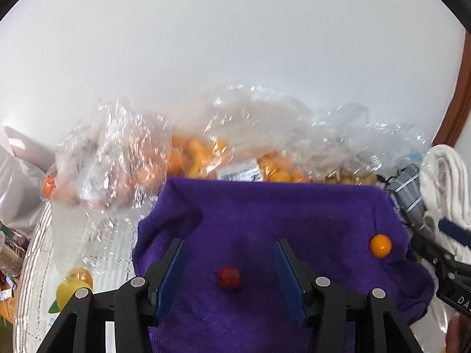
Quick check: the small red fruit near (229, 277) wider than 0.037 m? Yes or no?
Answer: no
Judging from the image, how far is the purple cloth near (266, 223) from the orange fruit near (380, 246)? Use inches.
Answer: It's about 6.4 in.
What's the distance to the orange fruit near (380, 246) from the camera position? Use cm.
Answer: It's roughly 20.1 cm from the lens.
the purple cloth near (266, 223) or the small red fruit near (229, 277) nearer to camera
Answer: The small red fruit is nearer the lens.
